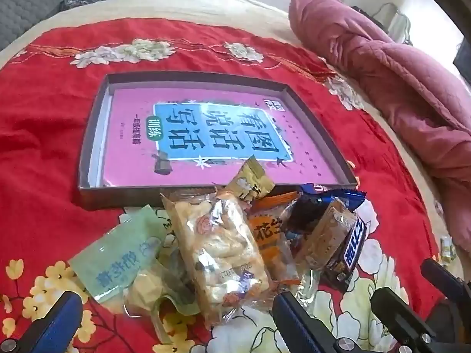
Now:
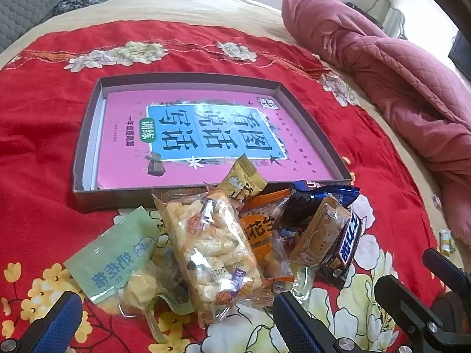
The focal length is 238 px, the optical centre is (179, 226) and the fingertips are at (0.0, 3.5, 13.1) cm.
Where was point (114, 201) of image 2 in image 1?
[120, 200]
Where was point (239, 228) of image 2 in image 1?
[248, 230]
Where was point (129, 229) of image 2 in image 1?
[135, 228]
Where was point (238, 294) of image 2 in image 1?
[246, 296]
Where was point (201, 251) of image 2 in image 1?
[210, 252]
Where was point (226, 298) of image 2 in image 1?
[234, 299]
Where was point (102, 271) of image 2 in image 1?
[107, 270]
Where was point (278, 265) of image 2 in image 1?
[284, 267]
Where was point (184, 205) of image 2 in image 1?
[193, 205]
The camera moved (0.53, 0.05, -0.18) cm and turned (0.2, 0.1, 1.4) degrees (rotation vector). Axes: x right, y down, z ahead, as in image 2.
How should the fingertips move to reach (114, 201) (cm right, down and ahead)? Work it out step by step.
In image 1: (120, 200)
Lens distortion: small
With the camera's turn undone = (120, 200) rotated by (-0.2, -0.1, -1.4) degrees = (119, 202)
Disparity in x = 119 − 114 = 5 px, too small to triangulate
Depth by eye ≈ 20.3 cm
Right of the camera ≈ -5.8 cm
Down from the camera ≈ -2.2 cm
From the fingertips = (right, down, depth) − fingertips = (-5.8, -2.2, 20.3) − (0.0, 3.5, 13.1) = (-5.8, -5.7, 7.2) cm
Between the fingers? no
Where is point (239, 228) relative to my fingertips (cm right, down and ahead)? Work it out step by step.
In image 1: (248, 230)
Lens distortion: small
With the camera's turn undone = (248, 230) rotated by (-0.2, -0.1, -1.4) degrees = (248, 229)
Disparity in x = 248 − 239 = 9 px, too small to triangulate
Depth by eye ≈ 15.9 cm
Right of the camera = (x − centre x) × depth / focal length = (239 − 179) × 15.9 / 238 = 4.0 cm
Down from the camera = (y − centre y) × depth / focal length = (228 − 226) × 15.9 / 238 = 0.1 cm
From the fingertips = (right, down, depth) − fingertips = (4.0, 0.1, 15.9) − (0.0, 3.5, 13.1) = (4.0, -3.4, 2.8) cm
Between the fingers? no
